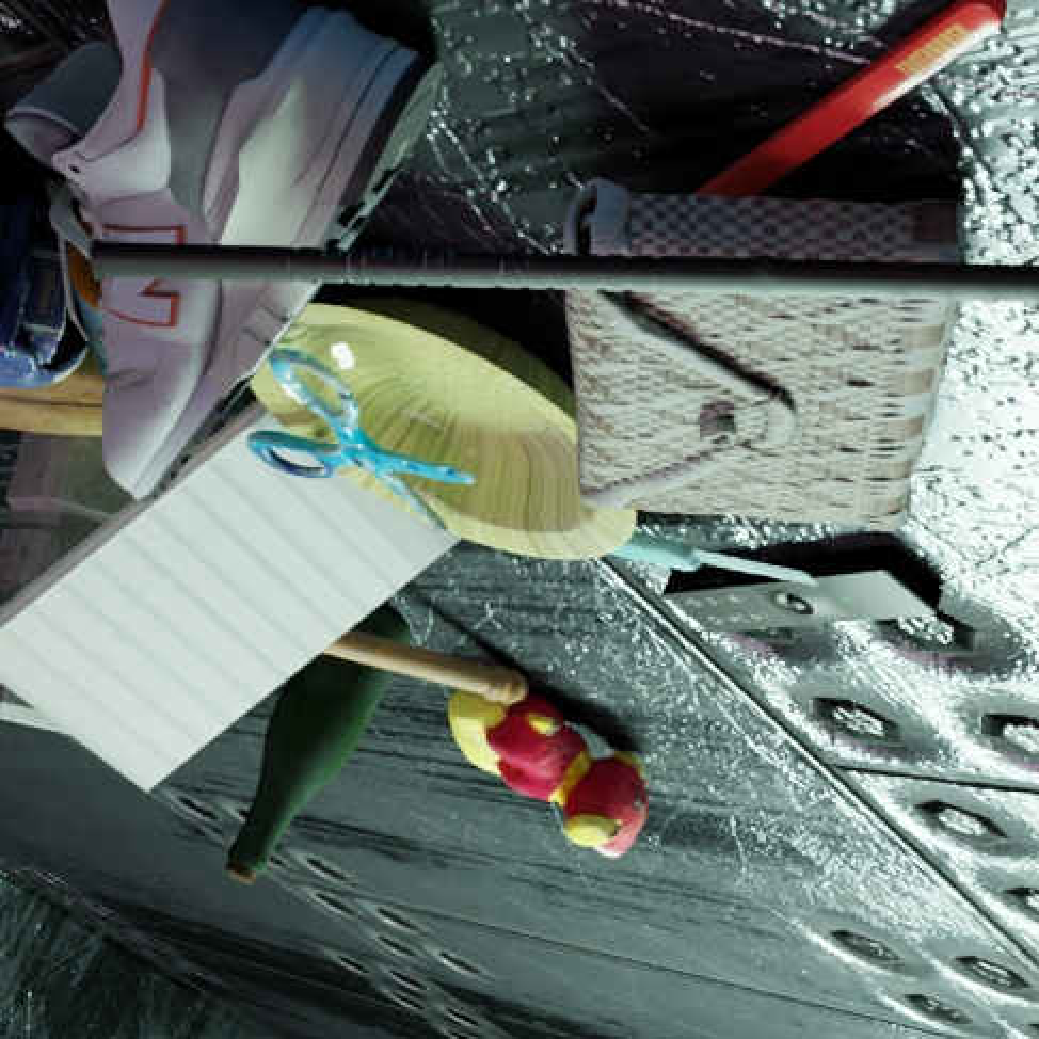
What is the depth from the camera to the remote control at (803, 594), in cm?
86.9
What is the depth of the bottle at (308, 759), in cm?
113.4
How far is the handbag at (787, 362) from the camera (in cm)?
66.8
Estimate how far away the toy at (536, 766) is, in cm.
117.1
